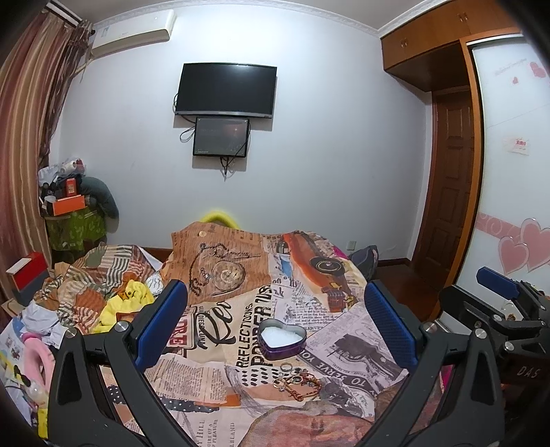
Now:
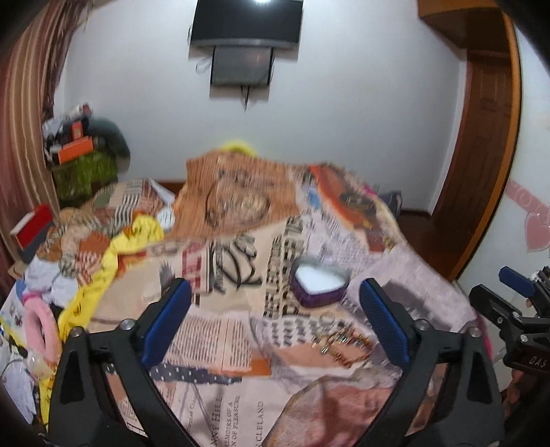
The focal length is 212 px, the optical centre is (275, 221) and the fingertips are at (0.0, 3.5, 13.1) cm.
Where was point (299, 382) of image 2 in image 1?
[261, 409]
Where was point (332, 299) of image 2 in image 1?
[291, 353]
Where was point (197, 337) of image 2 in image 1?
[185, 379]
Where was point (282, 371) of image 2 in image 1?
[248, 402]
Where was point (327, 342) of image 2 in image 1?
[285, 383]
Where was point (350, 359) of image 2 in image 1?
[301, 395]
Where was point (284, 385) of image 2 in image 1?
[250, 412]
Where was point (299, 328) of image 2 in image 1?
[263, 373]
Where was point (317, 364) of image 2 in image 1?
[275, 398]
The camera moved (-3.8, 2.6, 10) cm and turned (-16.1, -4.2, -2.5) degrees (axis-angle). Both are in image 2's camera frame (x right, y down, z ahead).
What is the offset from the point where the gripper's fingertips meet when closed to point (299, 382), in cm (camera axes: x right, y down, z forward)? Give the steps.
Same point in image 1: (261, 409)
Lens distortion: too large to triangulate
Depth: about 17.6 cm
Right of the camera: about 2.6 cm
Down from the camera: about 17.1 cm
From the fingertips = (right, down, depth) - fingertips = (2.6, 17.1, 17.6) - (0.0, 3.5, 13.1) = (2.6, 13.6, 4.5) cm
If I closed now, would that point be between the fingertips? no
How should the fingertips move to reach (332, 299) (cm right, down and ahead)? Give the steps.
Same point in image 1: (291, 353)
Lens distortion: too large to triangulate
Depth: about 30.0 cm
Right of the camera: about 8.7 cm
Down from the camera: about 11.9 cm
From the fingertips = (right, down, depth) - fingertips = (8.7, 11.9, 30.0) - (0.0, 3.5, 13.1) = (8.7, 8.4, 16.9) cm
If I closed now, would that point be between the fingertips? no
